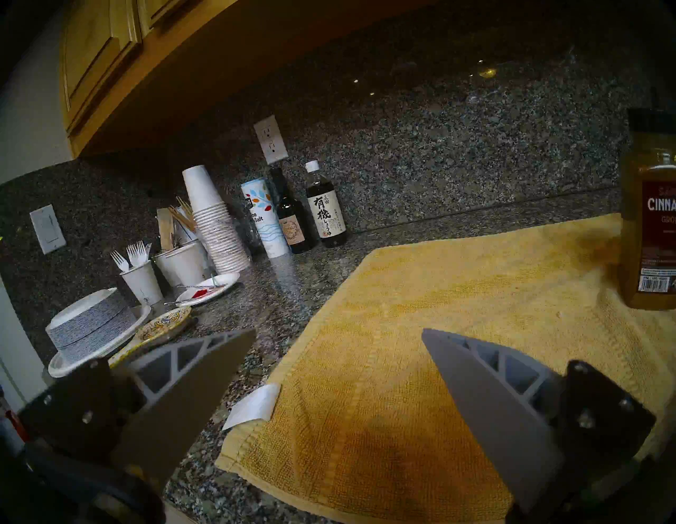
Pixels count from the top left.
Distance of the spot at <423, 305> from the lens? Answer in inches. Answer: 11.2 inches
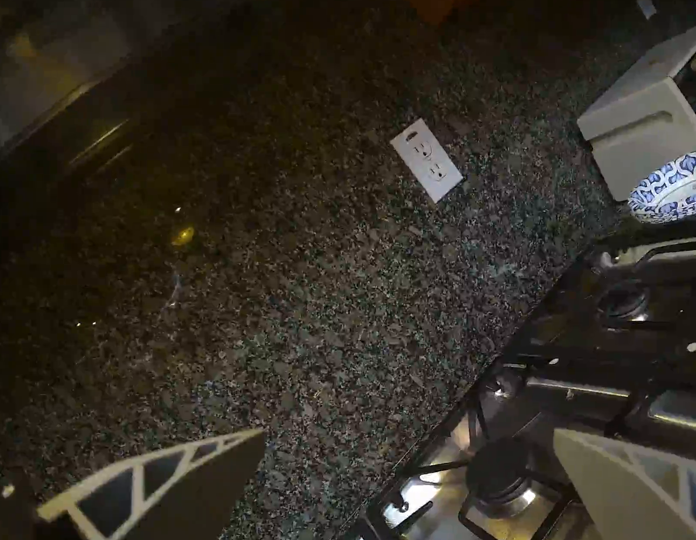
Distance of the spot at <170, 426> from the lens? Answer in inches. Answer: 19.6 inches
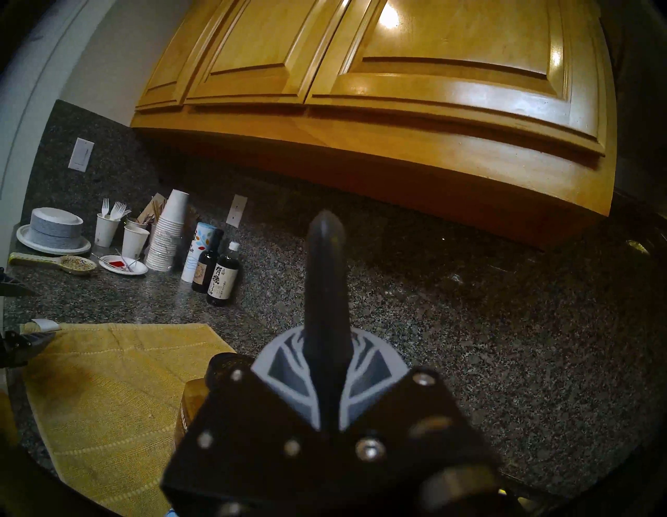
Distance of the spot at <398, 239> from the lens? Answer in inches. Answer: 23.4 inches
